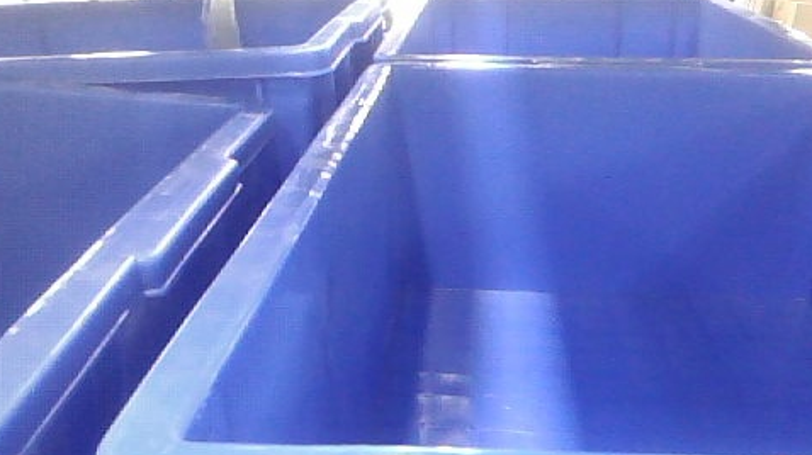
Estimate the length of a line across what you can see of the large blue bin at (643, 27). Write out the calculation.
Physical size ~ 33.9 cm
Edges: (396, 25), (789, 29)
Size in the image = sqrt((789 - 396)**2 + (29 - 25)**2) = 393 px
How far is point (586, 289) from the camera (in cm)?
63.0
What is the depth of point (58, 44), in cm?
77.5
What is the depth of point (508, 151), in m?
0.591
